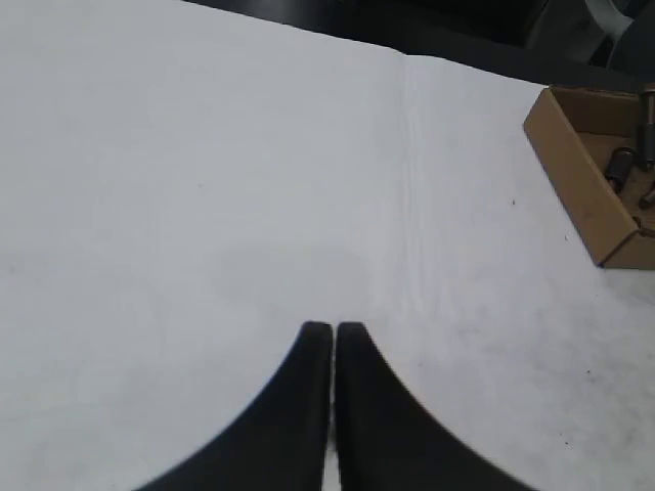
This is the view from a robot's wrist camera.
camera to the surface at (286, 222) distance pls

around 31.5 centimeters

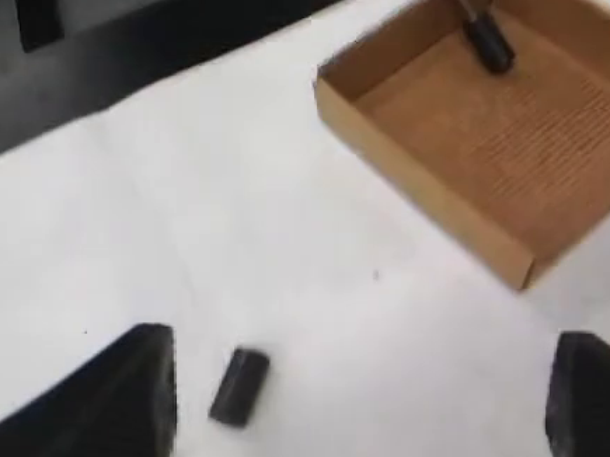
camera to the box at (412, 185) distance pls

around 35.1 centimeters

